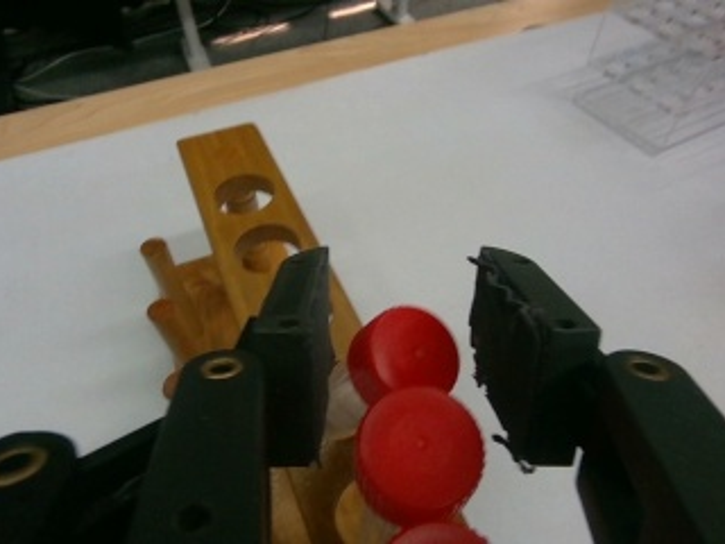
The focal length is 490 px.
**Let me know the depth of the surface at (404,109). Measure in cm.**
37.1 cm

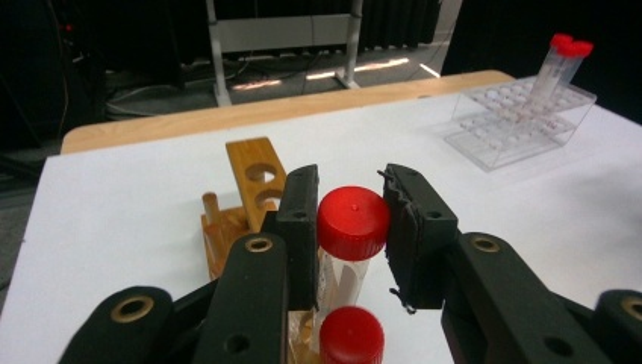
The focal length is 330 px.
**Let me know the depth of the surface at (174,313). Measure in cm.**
6.2 cm

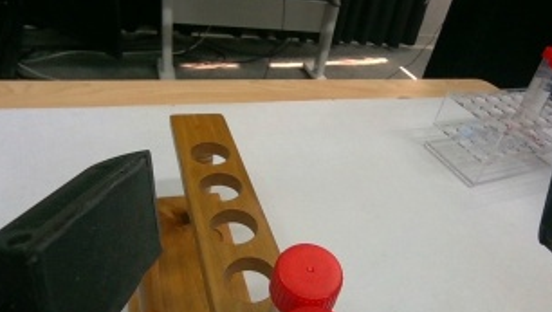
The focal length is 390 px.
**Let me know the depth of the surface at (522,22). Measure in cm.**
127.3 cm

